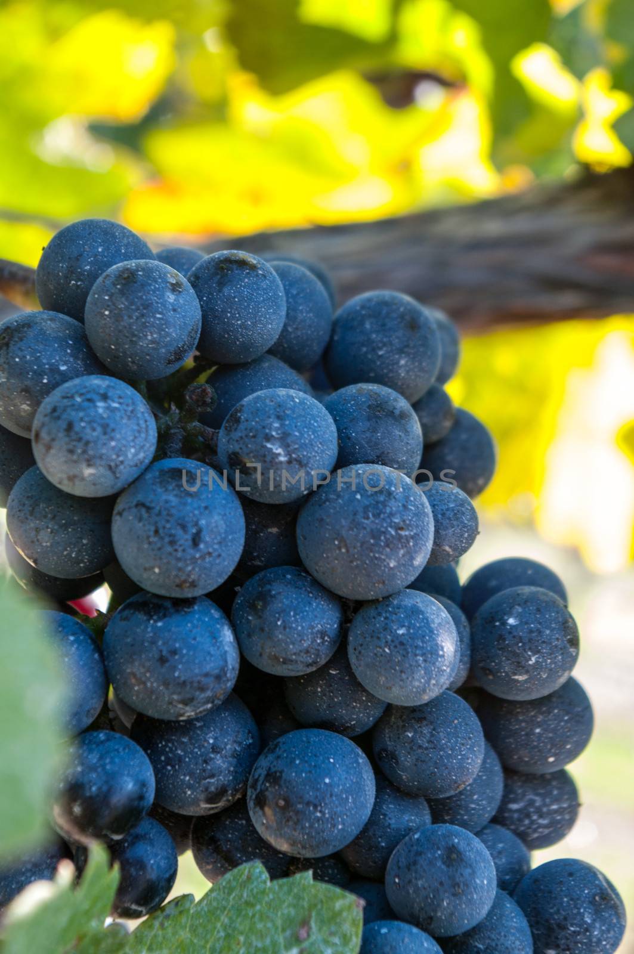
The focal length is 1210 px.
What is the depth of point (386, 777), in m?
0.149
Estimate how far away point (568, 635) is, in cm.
15.2
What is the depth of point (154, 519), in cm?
13.0
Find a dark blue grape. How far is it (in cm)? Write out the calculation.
Location: (179, 529)
Edges: (176, 458), (179, 596)
Size in pixels = √((179 − 176)² + (596 − 458)²) = 138 px
Real size ≈ 1.5 cm
Distance from the camera = focal length × real size / size in pixels = 1210 × 1.5 / 138 = 13.2 cm
